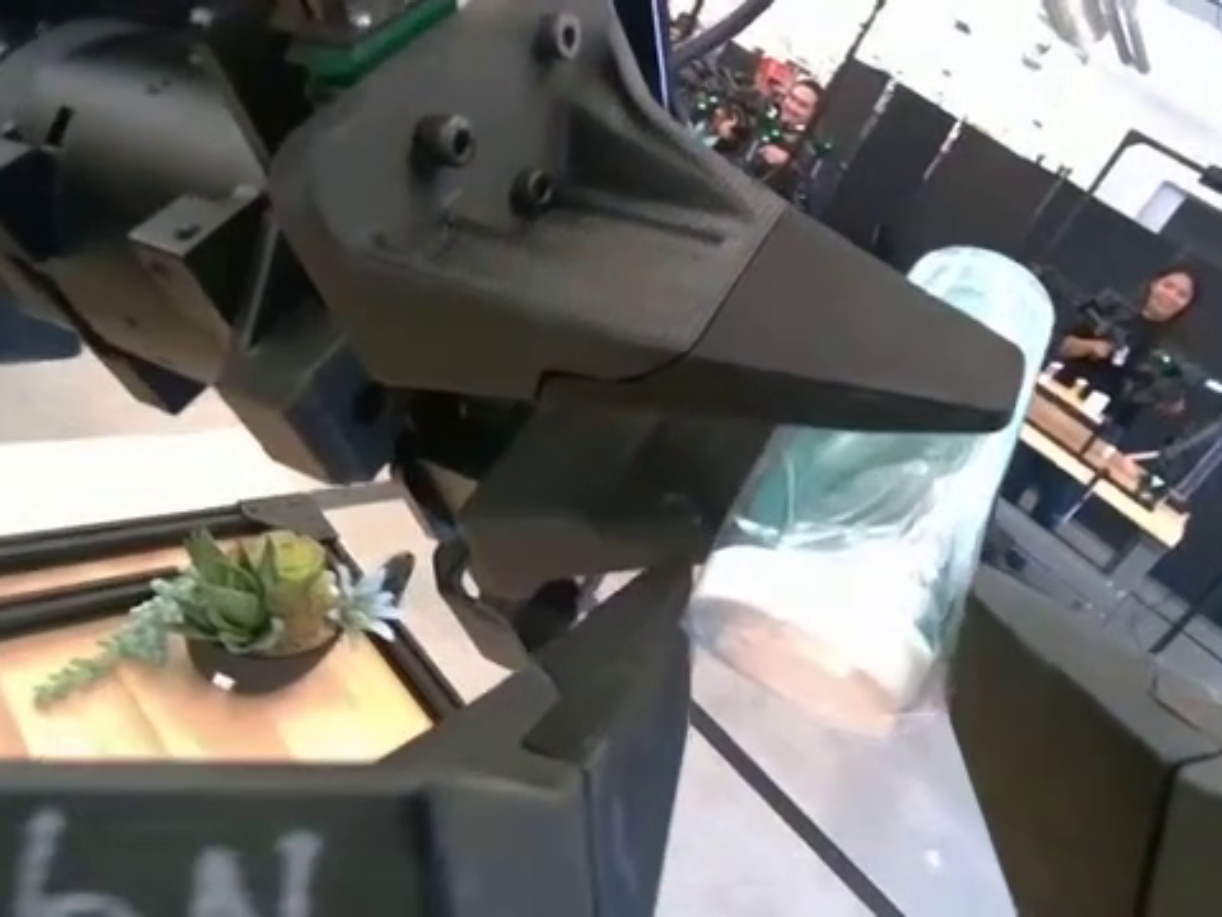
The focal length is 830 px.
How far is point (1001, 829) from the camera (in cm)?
8.4
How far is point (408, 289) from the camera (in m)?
0.093
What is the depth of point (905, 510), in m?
0.095
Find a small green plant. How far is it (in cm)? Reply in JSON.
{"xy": [258, 597], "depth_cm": 52.2}
